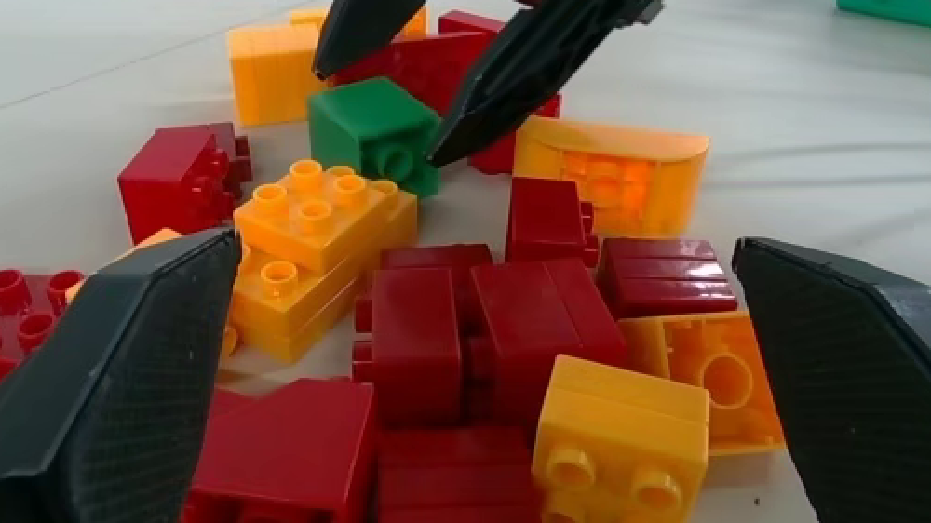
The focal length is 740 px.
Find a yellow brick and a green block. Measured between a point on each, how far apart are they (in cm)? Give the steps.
Yellow brick: at (620, 434), depth: about 13.3 cm
Green block: at (369, 127), depth: about 23.7 cm
Gap across the image: about 8.7 cm
Depth gap = 23.7 - 13.3 = 10.4 cm
Straight-line distance = sqrt(gap across the image^2 + depth gap^2) = sqrt(8.7^2 + 10.4^2) = 13.6 cm
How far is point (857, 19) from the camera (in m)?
0.435
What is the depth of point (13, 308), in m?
0.176
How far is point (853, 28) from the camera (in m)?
0.422
